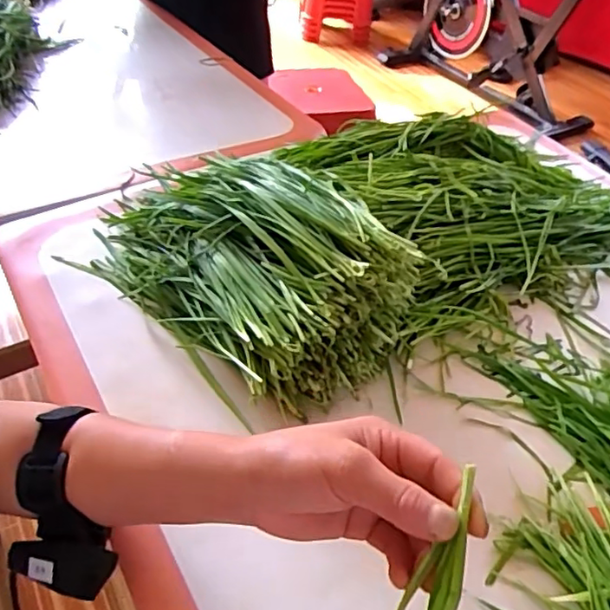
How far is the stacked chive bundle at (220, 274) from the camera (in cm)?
55.5
